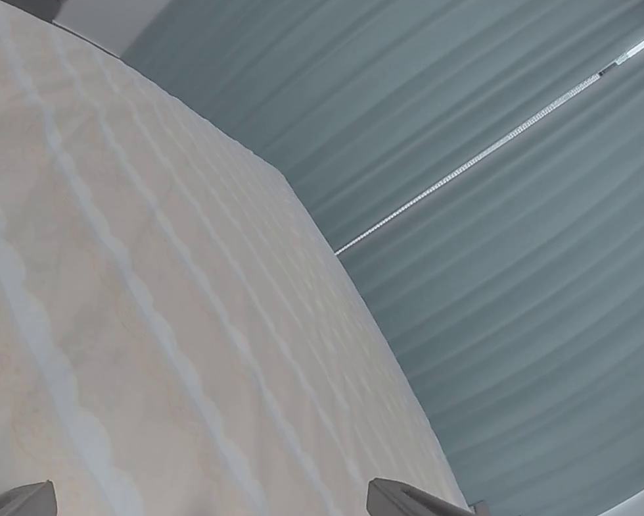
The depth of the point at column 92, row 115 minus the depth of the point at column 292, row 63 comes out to -120.4 centimetres.
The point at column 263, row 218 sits 56.4 centimetres from the camera.
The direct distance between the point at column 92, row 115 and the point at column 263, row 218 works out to 33.3 centimetres.
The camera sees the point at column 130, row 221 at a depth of 21.3 centimetres.
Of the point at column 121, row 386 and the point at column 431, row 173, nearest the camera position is the point at column 121, row 386.
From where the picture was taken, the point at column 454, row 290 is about 135.0 centimetres away.
